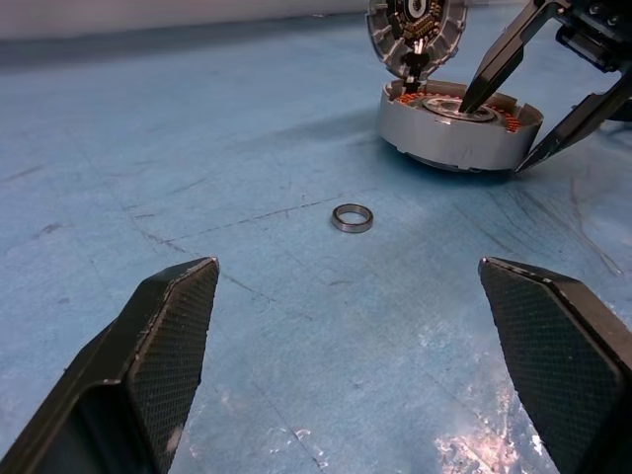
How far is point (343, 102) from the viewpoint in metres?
0.333

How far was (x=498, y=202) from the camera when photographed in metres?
0.214

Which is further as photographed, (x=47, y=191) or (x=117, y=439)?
(x=47, y=191)

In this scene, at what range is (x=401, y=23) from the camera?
24.7 cm

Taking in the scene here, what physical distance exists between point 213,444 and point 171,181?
0.510ft

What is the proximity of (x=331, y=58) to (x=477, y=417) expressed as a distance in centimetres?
42.5

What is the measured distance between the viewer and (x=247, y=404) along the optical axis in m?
0.122

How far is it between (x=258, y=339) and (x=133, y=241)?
0.085m

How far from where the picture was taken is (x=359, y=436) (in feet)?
0.377

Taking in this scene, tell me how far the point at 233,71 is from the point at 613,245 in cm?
36.1

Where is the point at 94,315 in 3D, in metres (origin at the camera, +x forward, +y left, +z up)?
(0.148, 0.085, -0.028)

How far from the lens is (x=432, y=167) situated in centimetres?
24.4

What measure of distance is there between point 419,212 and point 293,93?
0.201 meters

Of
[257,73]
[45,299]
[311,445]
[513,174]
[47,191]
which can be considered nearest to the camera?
[311,445]

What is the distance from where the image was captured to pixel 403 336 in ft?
0.471

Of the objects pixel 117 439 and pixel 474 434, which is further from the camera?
pixel 474 434

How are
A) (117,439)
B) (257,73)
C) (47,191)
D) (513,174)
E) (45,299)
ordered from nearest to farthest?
(117,439)
(45,299)
(47,191)
(513,174)
(257,73)

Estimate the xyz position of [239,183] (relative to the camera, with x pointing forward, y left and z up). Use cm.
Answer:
(22.3, 4.4, 3.3)

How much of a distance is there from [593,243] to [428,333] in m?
0.110

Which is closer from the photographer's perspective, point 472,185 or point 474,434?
point 474,434

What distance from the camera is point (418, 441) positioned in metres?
0.114

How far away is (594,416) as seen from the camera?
63mm

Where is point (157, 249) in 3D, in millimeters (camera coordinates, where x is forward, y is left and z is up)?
(178, 73, -4)
